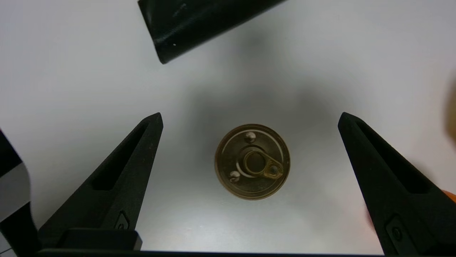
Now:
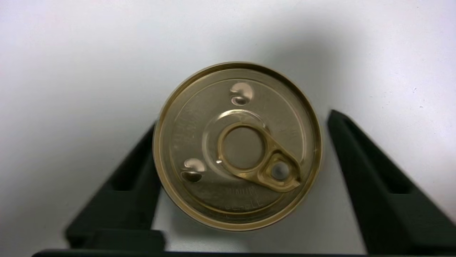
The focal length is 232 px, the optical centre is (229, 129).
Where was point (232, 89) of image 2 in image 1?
[245, 136]
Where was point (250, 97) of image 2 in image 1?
[254, 138]
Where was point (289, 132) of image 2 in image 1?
[274, 151]
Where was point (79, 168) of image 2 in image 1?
[161, 186]
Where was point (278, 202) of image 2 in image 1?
[275, 184]
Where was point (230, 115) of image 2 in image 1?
[247, 148]
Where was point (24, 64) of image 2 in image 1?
[113, 132]
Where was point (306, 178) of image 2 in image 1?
[285, 171]
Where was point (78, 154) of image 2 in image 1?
[159, 179]
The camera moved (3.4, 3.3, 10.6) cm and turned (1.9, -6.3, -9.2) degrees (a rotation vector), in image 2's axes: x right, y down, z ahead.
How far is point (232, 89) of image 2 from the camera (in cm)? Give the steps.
Same point in image 1: (245, 136)
Lens distortion: small
Corrected for the turn = (245, 136) rotated by (-1.9, 6.3, 9.2) degrees = (269, 148)
Parallax in y = 148 − 89 = 59 px
Pixels from centre = 148 − 129 = 19 px
Depth = (focal length × move down − pixels from centre × move ahead) / parallax = (232 × 3.3 − 19 × 10.6) / 59 = (765.6 − 201.4) / 59 = 564.2 / 59 = 9.6 cm
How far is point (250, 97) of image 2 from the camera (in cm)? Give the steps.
Same point in image 1: (254, 138)
Lens distortion: small
Corrected for the turn = (254, 138) rotated by (-1.9, 6.3, 9.2) degrees = (278, 152)
Parallax in y = 152 − 97 = 55 px
Pixels from centre = 152 − 129 = 23 px
Depth = (focal length × move down − pixels from centre × move ahead) / parallax = (232 × 3.3 − 23 × 10.6) / 55 = (765.6 − 243.8) / 55 = 521.8 / 55 = 9.5 cm
